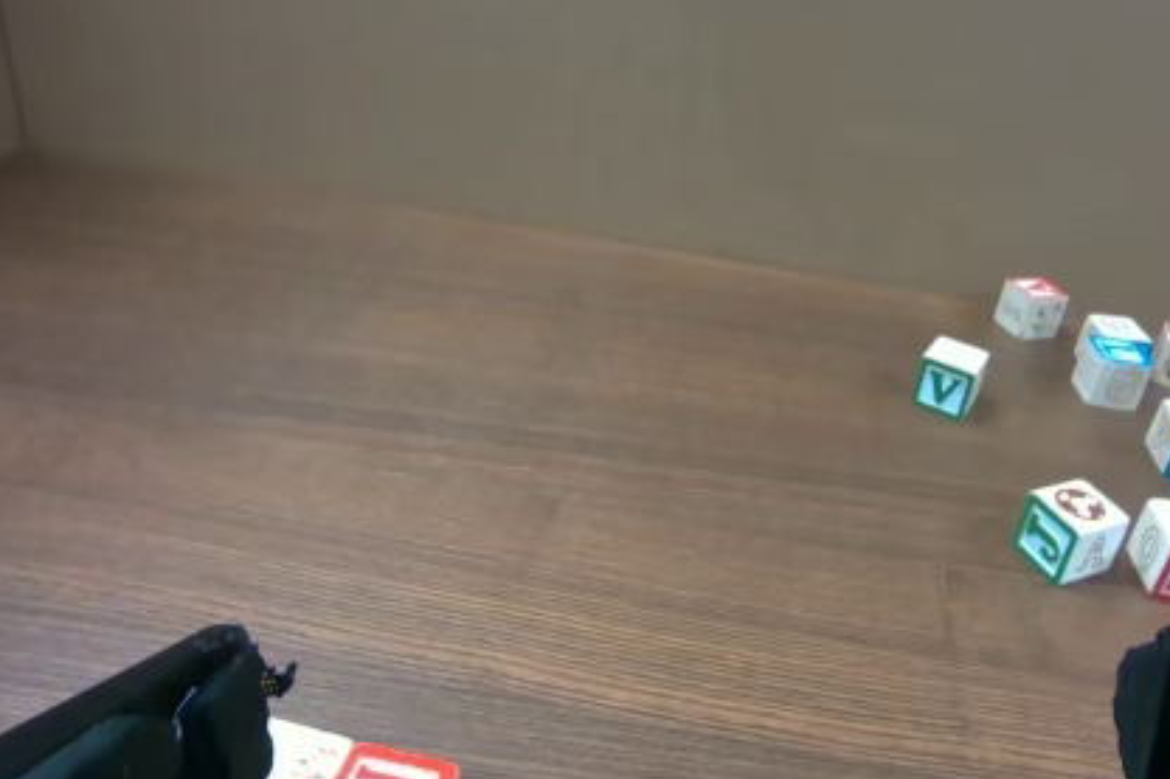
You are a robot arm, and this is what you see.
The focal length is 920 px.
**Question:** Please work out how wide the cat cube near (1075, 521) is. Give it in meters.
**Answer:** About 0.045 m

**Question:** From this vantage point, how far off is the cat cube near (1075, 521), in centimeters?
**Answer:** About 37.2 cm

